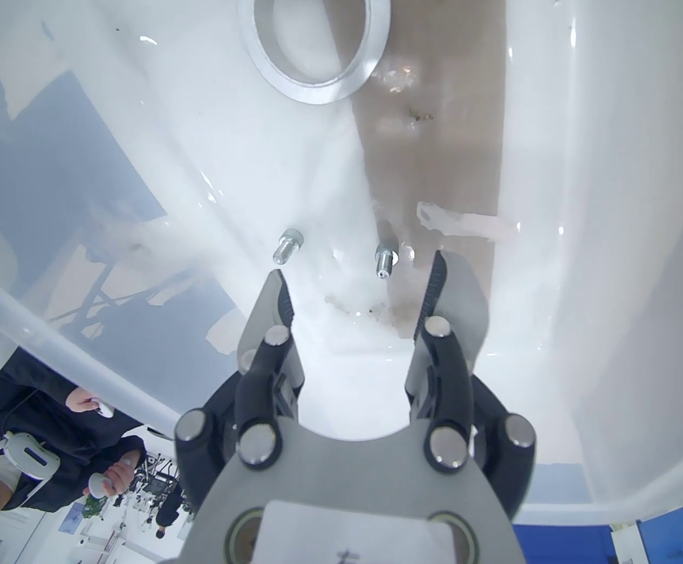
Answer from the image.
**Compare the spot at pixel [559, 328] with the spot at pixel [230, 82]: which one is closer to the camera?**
The spot at pixel [230, 82]

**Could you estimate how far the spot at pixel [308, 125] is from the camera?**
0.109 meters

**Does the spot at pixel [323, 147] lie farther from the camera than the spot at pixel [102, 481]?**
No

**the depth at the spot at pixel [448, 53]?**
0.084 meters

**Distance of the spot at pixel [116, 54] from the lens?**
0.099 meters

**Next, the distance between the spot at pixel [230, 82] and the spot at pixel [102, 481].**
1.221 meters

